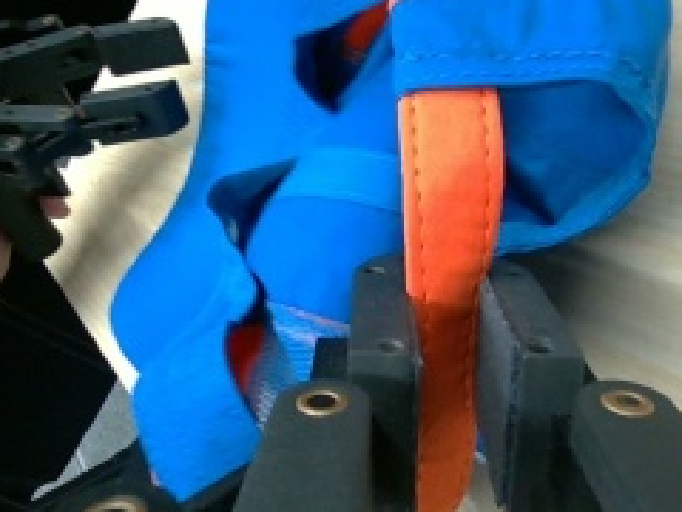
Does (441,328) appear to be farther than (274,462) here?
Yes

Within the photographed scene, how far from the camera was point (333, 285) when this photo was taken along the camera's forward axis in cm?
14.6

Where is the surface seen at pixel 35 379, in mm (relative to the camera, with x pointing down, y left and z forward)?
(255, 625, 1306)

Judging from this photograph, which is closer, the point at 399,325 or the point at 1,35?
the point at 399,325

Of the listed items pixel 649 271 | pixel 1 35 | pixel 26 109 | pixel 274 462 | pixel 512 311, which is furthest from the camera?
pixel 1 35

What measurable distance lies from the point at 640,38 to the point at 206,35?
8.37 inches

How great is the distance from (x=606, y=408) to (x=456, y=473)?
0.145ft

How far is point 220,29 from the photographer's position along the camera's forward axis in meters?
0.260

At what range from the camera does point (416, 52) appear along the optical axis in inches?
3.54

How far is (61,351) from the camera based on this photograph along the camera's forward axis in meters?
1.309

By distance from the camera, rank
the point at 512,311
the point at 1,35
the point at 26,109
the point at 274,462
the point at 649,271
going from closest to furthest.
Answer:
the point at 274,462 < the point at 512,311 < the point at 649,271 < the point at 26,109 < the point at 1,35

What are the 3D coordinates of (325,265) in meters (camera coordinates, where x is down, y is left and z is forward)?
(0.002, 0.003, 0.148)

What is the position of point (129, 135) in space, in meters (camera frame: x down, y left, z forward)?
(-0.052, 0.091, 0.275)

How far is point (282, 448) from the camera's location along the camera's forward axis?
0.062m

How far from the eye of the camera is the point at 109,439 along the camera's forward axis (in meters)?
1.443

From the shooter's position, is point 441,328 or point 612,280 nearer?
point 441,328

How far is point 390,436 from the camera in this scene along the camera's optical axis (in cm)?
7.6

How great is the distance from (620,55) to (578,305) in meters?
0.068

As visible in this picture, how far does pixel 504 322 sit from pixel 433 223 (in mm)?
19

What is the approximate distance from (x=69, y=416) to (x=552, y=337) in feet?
4.837

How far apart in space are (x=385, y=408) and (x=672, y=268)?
0.277 ft

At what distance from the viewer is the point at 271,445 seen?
0.206 ft

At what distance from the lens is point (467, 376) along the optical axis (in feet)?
0.317
